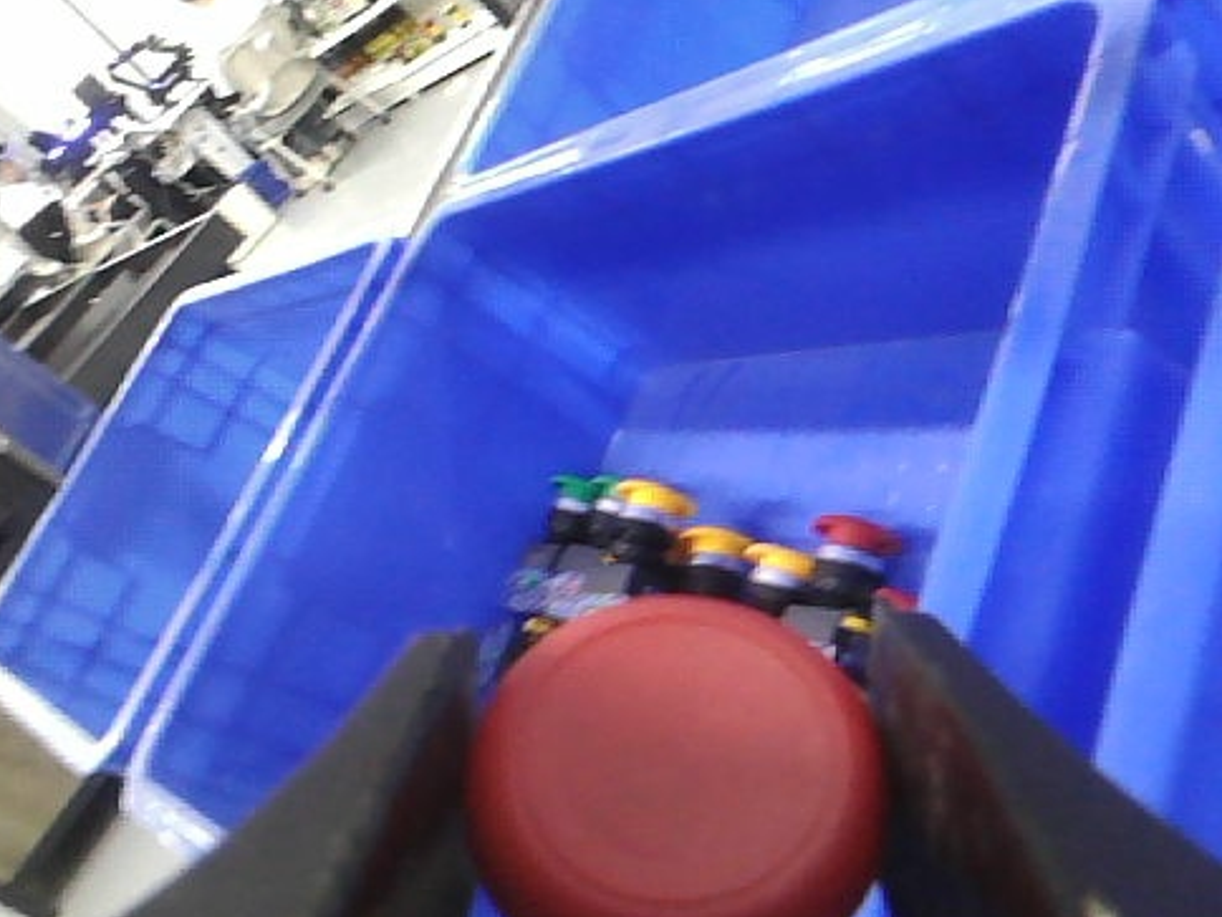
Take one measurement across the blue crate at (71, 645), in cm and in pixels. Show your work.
True size ≈ 32.3 cm
Edge pixels: (30, 728), (275, 275)
Apparent size = √((275 − 30)² + (728 − 275)²) = 515 px
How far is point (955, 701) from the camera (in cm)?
9.4
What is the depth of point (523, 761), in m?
0.104
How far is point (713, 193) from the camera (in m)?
0.519
